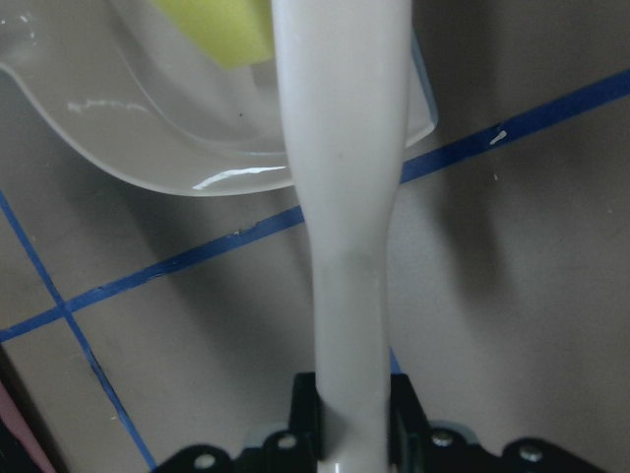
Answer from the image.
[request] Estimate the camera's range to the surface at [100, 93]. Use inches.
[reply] Approx. 10.0 in
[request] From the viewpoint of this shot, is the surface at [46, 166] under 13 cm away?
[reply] No
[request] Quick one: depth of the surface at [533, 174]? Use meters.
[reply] Approx. 0.211 m
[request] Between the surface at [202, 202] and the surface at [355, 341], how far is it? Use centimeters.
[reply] Approx. 17.3 cm
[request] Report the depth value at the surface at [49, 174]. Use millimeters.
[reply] Approx. 318 mm
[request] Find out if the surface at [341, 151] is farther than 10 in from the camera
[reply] No
